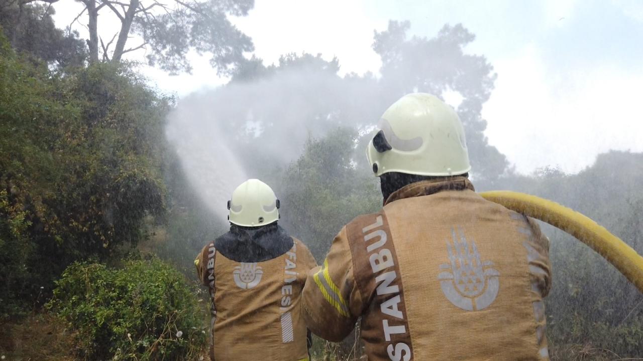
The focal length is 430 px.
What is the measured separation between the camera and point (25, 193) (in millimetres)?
6395

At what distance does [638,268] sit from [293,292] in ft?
7.04

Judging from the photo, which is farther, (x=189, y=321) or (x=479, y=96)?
(x=479, y=96)

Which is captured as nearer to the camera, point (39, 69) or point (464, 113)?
point (39, 69)

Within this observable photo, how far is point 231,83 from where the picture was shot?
1850cm

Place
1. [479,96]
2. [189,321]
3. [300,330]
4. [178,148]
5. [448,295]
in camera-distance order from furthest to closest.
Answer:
[479,96], [178,148], [189,321], [300,330], [448,295]

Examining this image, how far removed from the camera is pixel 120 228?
8.70 metres

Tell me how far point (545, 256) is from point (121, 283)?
543 cm

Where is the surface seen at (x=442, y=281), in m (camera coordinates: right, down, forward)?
(0.38, 0.32, 1.36)

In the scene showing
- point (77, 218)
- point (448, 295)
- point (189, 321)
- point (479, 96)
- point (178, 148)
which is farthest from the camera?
point (479, 96)

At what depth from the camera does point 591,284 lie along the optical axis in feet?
16.6

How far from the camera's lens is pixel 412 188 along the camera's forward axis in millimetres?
1604

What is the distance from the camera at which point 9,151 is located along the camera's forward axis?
5.50 m

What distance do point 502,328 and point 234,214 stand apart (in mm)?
2652

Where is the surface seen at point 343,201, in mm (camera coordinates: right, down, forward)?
(484, 461, 9516)

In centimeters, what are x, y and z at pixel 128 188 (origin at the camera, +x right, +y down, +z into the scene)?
(-384, 16, 857)

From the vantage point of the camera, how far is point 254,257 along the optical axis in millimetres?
3141

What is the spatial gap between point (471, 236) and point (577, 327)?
14.8ft

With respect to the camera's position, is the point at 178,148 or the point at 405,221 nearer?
the point at 405,221

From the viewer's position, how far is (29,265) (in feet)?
23.8

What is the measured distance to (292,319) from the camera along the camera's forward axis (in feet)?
10.2

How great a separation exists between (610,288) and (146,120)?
946 cm

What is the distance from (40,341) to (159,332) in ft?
6.78
